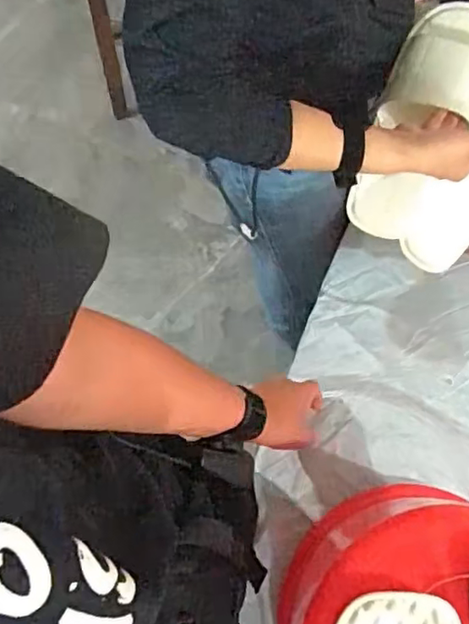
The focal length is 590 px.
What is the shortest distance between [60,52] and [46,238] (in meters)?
1.67

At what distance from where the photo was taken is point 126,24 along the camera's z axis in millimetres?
451

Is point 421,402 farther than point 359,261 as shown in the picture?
No

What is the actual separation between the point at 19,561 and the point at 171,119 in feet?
1.20

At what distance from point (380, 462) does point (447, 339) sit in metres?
0.18

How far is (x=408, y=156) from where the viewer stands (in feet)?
1.77

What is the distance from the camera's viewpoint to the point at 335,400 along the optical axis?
0.75 metres

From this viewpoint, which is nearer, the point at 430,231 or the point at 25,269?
the point at 25,269

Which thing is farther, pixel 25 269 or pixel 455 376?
pixel 455 376

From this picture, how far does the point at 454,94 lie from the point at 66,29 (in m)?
1.50

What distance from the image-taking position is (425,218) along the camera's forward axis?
0.67 m

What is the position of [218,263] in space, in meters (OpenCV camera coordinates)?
(-0.033, -0.132, 1.582)

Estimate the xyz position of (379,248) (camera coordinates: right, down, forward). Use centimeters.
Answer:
(20.6, -9.0, 81.2)

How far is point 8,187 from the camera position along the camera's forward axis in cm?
30.5

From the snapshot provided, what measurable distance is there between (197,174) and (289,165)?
1.07 meters

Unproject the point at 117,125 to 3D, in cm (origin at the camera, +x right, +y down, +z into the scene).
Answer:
(-30.8, -51.5, 167.1)

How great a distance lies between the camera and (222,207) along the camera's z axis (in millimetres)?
1555

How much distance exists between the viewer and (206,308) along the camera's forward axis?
5.005 feet

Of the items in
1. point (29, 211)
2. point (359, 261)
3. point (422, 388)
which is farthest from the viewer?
point (359, 261)

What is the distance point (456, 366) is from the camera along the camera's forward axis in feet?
2.45

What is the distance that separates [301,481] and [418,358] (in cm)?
21.8

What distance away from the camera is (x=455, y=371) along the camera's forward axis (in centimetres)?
74.4

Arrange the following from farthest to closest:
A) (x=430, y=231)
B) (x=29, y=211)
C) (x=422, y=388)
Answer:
(x=422, y=388) > (x=430, y=231) > (x=29, y=211)
